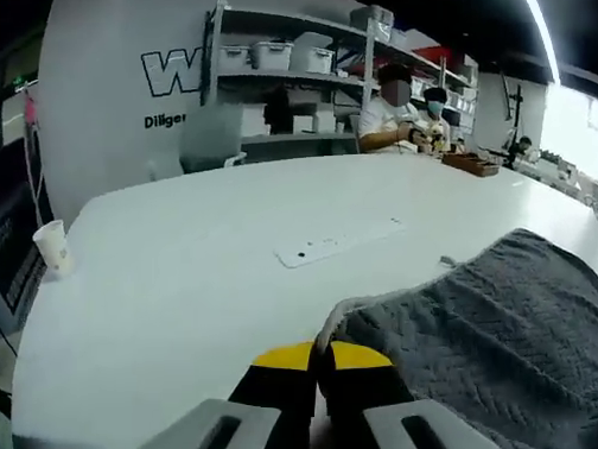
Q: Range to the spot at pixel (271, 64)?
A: Approximately 6.2 ft
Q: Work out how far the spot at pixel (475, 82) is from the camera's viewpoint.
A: Approximately 11.8 ft
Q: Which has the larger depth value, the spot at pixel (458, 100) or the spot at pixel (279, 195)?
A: The spot at pixel (458, 100)
